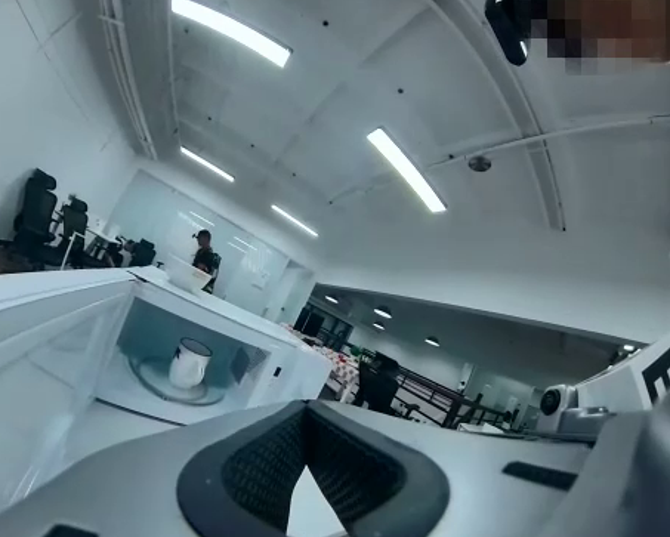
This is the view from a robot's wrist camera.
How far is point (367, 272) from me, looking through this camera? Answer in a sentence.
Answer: As far as I can tell, point (367, 272) is 4.54m from the camera.
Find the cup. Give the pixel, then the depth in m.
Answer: (191, 361), 0.37m
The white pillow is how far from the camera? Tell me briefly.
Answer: I don't see a white pillow.
